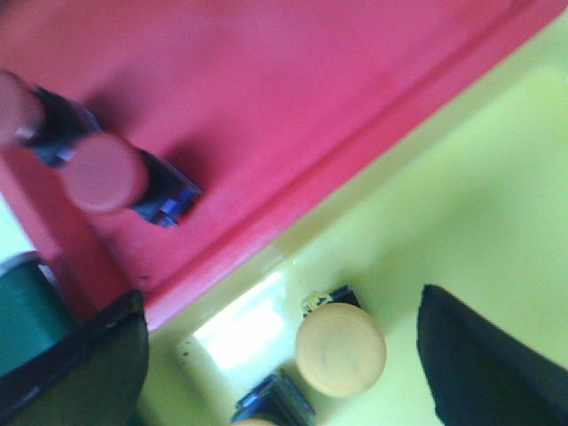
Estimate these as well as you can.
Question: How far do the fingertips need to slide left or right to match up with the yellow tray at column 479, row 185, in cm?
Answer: 11 to the right

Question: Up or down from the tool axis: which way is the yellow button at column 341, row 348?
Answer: down

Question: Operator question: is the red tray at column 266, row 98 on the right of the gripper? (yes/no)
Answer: no

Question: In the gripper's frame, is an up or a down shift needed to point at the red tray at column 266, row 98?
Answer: up

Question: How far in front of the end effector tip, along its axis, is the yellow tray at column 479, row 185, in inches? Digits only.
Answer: 6

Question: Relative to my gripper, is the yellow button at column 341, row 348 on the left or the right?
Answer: right

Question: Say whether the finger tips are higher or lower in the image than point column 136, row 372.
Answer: higher

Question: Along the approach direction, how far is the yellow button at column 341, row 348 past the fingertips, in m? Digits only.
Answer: 0.05

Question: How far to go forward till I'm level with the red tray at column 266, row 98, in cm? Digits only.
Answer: 18

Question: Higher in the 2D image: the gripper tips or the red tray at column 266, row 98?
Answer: the red tray at column 266, row 98

